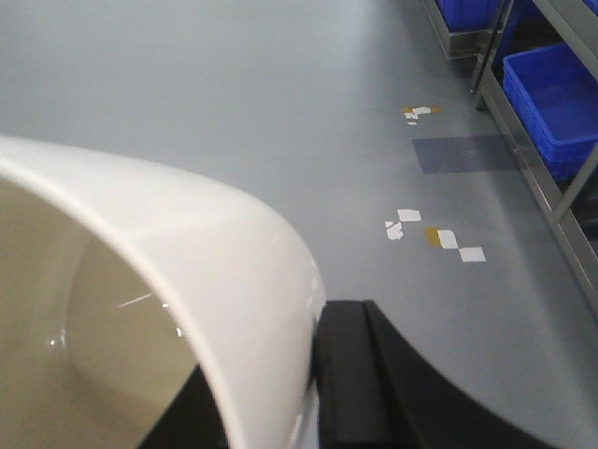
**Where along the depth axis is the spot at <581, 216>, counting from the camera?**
About 114.3 centimeters

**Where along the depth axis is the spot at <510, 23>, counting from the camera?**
About 144.2 centimeters

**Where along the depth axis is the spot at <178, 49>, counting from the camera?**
About 200.3 centimeters

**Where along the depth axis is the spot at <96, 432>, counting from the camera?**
About 16.8 centimeters

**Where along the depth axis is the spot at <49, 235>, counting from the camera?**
About 16.1 centimeters

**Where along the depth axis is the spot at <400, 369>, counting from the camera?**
About 8.7 centimeters

